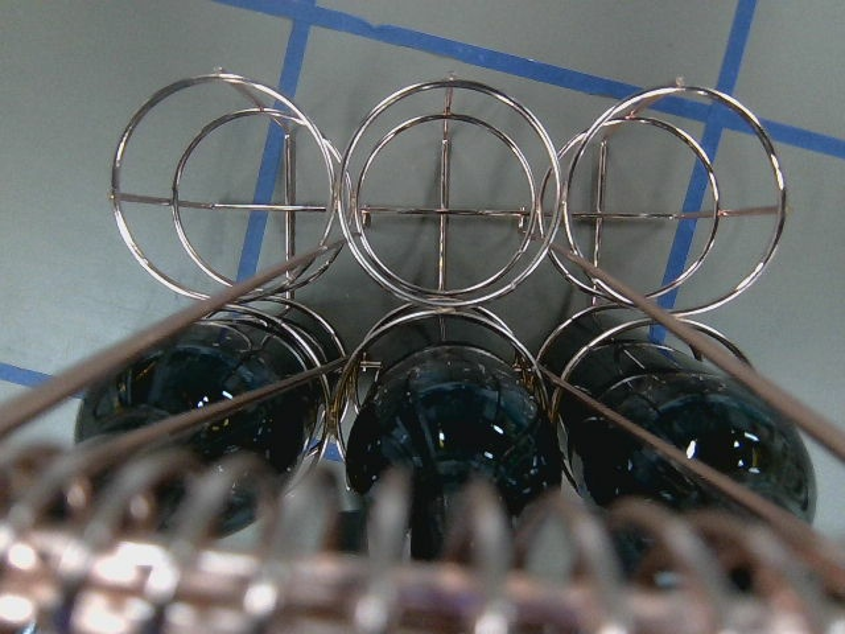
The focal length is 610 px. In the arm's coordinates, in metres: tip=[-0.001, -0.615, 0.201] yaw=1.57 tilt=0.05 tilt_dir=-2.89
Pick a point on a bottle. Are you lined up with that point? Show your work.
Bottle: pixel (450, 415)
Where the gripper would land: (451, 403)
Offset right in the image ≈ -0.004 m
Offset up in the image ≈ 0.031 m
Image right, in the arm's axes = (cos(yaw), sin(yaw)) = (cos(1.57), sin(1.57)) = (0.001, 1.000)
Image up, in the arm's axes = (-sin(yaw), cos(yaw)) = (-1.000, 0.001)
Move = offset right × image right + offset up × image up = -0.004 × (0.001, 1.000) + 0.031 × (-1.000, 0.001) = (-0.031, -0.004) m
Goal = tip + move = (-0.001, -0.615) + (-0.031, -0.004) = (-0.032, -0.619) m
Length of the move = √((-0.031)² + (-0.004)²) = 0.031 m
Lined up (within 0.02 m)? 0.031 ≥ 0.02, so no
